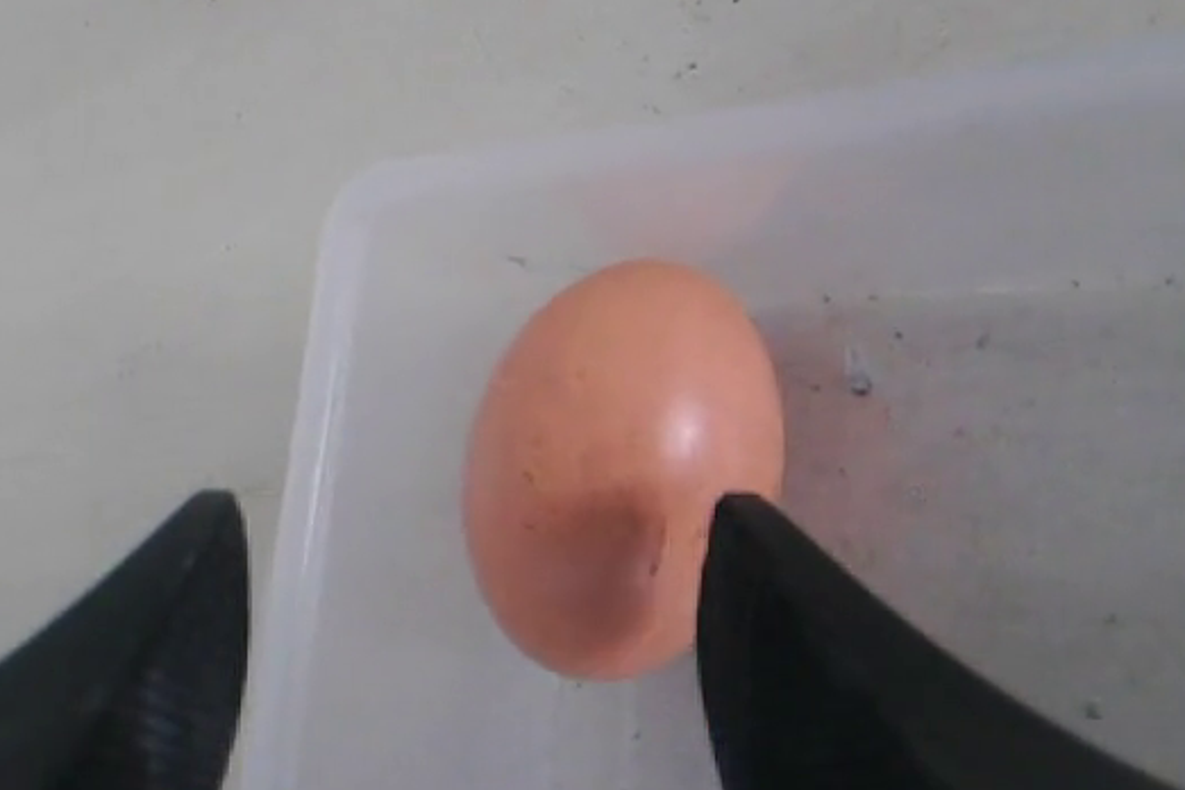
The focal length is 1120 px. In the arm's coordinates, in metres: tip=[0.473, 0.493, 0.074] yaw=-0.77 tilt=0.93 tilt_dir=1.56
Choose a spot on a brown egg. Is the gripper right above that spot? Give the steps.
Brown egg: pixel (632, 400)
Spot straight below the gripper: (594, 575)
Gap right in the picture ≈ 0.005 m
Gap up in the picture ≈ 0.020 m
Picture right, in the arm's axes = (cos(yaw), sin(yaw)) = (cos(-0.77), sin(-0.77)) = (0.718, -0.696)
Picture up, in the arm's axes = (-sin(yaw), cos(yaw)) = (0.696, 0.718)
Move = gap right × picture right + gap up × picture up = 0.005 × (0.718, -0.696) + 0.020 × (0.696, 0.718) = (0.018, 0.011) m
New position = tip + move = (0.473, 0.493) + (0.018, 0.011) = (0.491, 0.504) m
Length of the move = √(0.018² + 0.011²) = 0.021 m
Lined up (within 0.02 m)? 0.021 ≥ 0.02, so no
